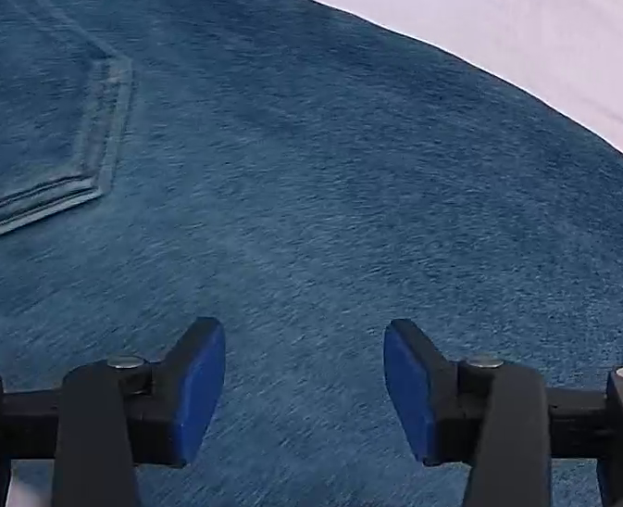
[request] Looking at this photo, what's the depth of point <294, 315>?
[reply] 24.2 centimetres
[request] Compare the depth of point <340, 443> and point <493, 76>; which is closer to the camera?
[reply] Point <340, 443>
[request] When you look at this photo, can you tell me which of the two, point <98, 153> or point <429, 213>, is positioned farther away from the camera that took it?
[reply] Point <429, 213>
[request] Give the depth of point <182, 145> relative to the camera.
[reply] 25.5 centimetres
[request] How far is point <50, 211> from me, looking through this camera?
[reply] 22.6 centimetres
